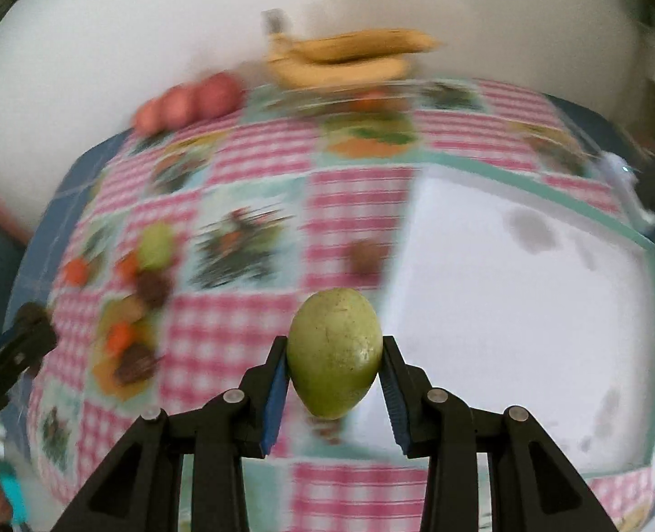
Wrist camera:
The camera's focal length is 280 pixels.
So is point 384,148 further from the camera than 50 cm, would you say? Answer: No.
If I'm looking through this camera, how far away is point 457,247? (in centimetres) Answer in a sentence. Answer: Along the camera's viewing axis, point 457,247 is 20.4 cm out.
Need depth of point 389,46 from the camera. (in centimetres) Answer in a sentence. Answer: The estimated depth of point 389,46 from the camera is 24.8 cm.
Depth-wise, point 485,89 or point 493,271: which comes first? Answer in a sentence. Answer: Out of point 485,89 and point 493,271, closest to the camera is point 493,271.
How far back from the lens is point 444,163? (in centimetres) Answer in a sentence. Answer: Measured from the camera, point 444,163 is 23.9 cm away.
